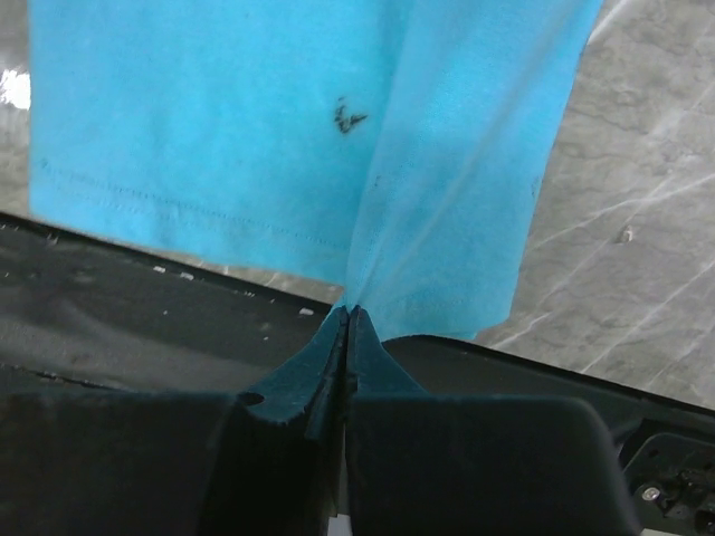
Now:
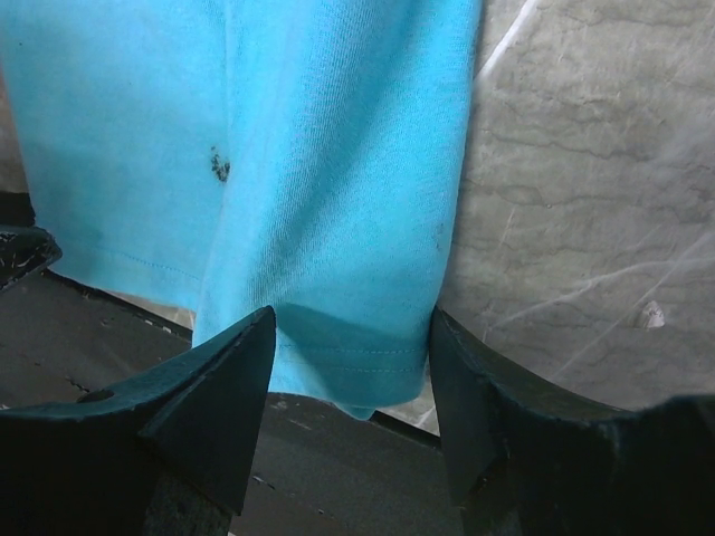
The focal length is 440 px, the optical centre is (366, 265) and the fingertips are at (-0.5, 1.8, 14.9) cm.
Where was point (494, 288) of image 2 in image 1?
[540, 218]
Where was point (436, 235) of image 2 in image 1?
[533, 184]
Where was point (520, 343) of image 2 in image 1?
[547, 259]
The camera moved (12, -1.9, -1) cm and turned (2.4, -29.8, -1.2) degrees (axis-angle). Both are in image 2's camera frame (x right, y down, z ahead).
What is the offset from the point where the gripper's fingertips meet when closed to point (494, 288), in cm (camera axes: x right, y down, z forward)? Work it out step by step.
Match in image 1: (540, 218)
Lens distortion: small
Corrected for the turn = (540, 218) rotated by (-2.4, 29.8, 1.2) degrees = (916, 227)
Parallax in x = 916 - 494 = 422 px
Pixels from centre = 916 - 366 = 550 px
Depth = (focal length · move right - pixels from centre · move ahead) / parallax = (440 · 12 - 550 · (-1)) / 422 = (5280 - (-550)) / 422 = 5830 / 422 = 13.8 cm
Right of the camera = (x - centre x) · depth / focal length = (494 - 366) · 13.8 / 440 = 4.0 cm
Down from the camera = (y - centre y) · depth / focal length = (288 - 265) · 13.8 / 440 = 0.7 cm
Offset = (right, down, depth) - fingertips = (4.0, 0.7, 13.8) - (-0.5, 1.8, 14.9) = (4.5, -1.1, -1.1) cm
Would the fingertips close on that exact spot? maybe
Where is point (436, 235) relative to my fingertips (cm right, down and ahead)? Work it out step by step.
Match in image 1: (533, 184)
Lens distortion: small
Corrected for the turn = (533, 184) rotated by (-2.4, 29.8, 1.2) degrees = (900, 178)
Parallax in x = 900 - 436 = 464 px
Pixels from centre = 900 - 366 = 534 px
Depth = (focal length · move right - pixels from centre · move ahead) / parallax = (440 · 12 - 534 · (-1)) / 464 = (5280 - (-534)) / 464 = 5814 / 464 = 12.5 cm
Right of the camera = (x - centre x) · depth / focal length = (436 - 366) · 12.5 / 440 = 2.0 cm
Down from the camera = (y - centre y) · depth / focal length = (235 - 265) · 12.5 / 440 = -0.9 cm
Offset = (right, down, depth) - fingertips = (2.0, -0.9, 12.5) - (-0.5, 1.8, 14.9) = (2.5, -2.7, -2.4) cm
Would the fingertips close on that exact spot? no
